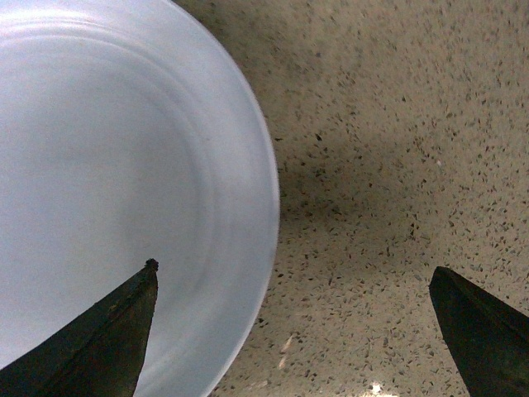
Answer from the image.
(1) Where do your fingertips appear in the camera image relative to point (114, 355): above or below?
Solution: above
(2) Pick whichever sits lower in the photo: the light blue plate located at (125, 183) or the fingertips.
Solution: the fingertips
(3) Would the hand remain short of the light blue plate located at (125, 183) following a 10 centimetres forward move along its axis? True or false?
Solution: false
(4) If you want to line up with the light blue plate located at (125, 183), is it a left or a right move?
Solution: left
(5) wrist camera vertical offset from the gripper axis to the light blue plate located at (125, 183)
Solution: 0.6 centimetres up
